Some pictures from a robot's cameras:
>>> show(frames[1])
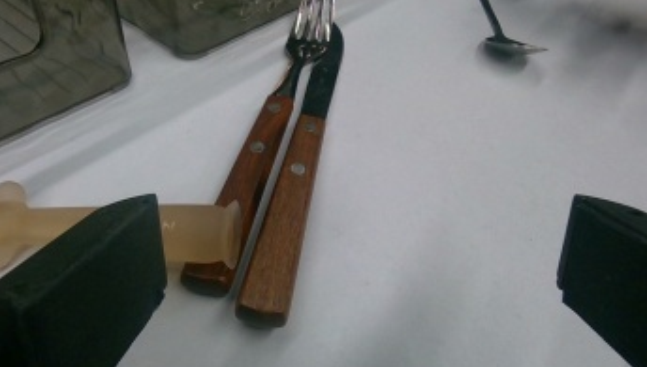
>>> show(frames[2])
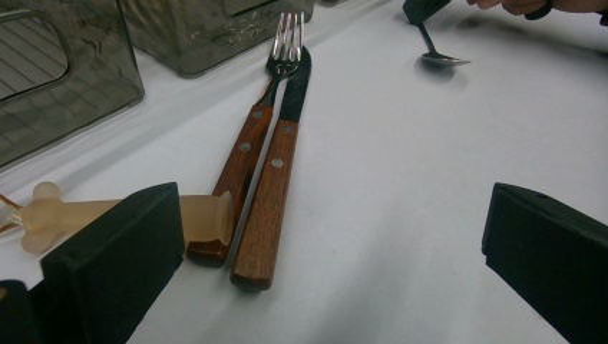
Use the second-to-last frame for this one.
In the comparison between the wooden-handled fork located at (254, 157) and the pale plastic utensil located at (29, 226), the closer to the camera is the pale plastic utensil.
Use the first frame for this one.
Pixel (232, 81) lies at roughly 212mm from the camera.
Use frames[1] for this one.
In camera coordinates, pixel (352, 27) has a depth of 268mm.
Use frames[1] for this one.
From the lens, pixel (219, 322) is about 131mm away.
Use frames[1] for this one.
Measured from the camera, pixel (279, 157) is 177mm away.
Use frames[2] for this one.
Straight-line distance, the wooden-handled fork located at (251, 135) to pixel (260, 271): 79mm.
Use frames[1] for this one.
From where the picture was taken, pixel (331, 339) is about 133mm away.
